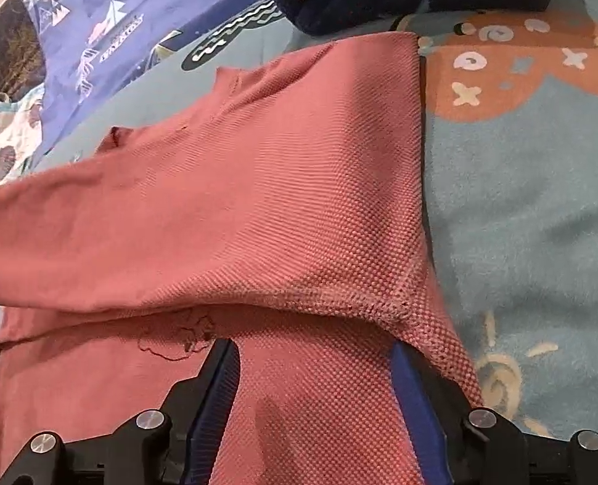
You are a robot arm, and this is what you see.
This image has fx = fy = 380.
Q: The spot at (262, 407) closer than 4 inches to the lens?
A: No
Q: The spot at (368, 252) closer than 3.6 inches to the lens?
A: No
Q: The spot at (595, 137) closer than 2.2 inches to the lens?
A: No
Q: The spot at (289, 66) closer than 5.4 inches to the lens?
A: No
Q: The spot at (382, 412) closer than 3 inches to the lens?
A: No
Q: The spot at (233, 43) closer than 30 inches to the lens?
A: Yes
